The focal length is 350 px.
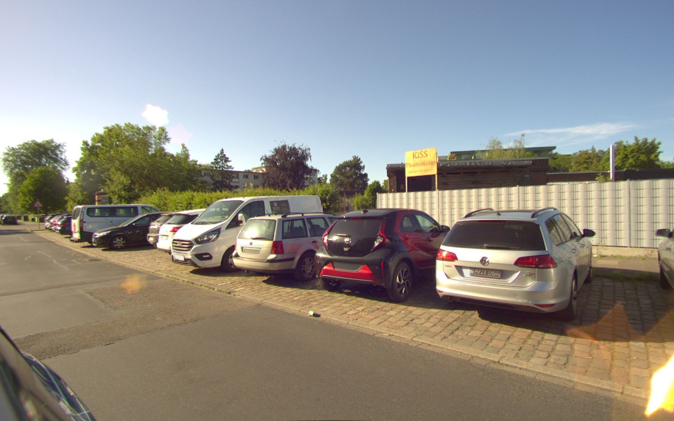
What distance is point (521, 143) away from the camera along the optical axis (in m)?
61.9

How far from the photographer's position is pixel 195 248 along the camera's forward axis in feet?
28.3

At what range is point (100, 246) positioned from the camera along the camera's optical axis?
1493 cm

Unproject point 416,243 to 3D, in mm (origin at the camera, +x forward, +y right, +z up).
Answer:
(6258, 1521, -598)

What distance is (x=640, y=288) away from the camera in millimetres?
6127

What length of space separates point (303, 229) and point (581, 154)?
2657 inches

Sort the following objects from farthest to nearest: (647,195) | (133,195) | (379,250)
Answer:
(133,195), (647,195), (379,250)

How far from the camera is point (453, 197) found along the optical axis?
11.7m

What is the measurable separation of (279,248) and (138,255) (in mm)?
9030

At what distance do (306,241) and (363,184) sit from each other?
7074 centimetres

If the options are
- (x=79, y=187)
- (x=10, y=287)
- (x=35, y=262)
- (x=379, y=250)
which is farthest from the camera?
(x=79, y=187)

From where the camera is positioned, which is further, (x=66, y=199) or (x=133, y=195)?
(x=66, y=199)

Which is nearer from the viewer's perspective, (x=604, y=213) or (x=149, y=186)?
(x=604, y=213)

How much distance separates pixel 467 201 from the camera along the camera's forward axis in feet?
37.5

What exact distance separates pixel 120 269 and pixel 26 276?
2039 mm

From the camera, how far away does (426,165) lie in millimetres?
12302

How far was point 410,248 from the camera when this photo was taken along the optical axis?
605 cm

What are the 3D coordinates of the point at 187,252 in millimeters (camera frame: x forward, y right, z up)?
(8705, -3589, -1042)

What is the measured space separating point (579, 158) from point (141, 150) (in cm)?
6675

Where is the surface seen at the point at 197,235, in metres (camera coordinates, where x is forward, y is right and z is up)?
(8.68, -3.33, -0.64)

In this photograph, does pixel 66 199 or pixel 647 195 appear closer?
pixel 647 195

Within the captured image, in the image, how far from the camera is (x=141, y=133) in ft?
113

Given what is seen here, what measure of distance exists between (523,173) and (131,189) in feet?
113
